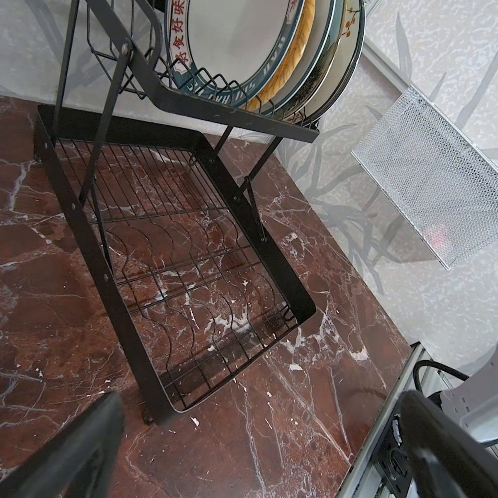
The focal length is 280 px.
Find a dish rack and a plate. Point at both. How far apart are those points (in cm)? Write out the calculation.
Dish rack: pixel (201, 289), depth ≈ 44.3 cm
Plate: pixel (259, 101), depth ≈ 30.3 cm
Offset across the image ≈ 23.1 cm
Depth offset = 44.3 - 30.3 = 14.0 cm
Straight-line distance = √(offset across the image² + depth offset²) = √(23.1² + 14.0²) = 27.0 cm
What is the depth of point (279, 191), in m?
0.79
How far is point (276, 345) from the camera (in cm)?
46.7
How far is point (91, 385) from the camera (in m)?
0.29
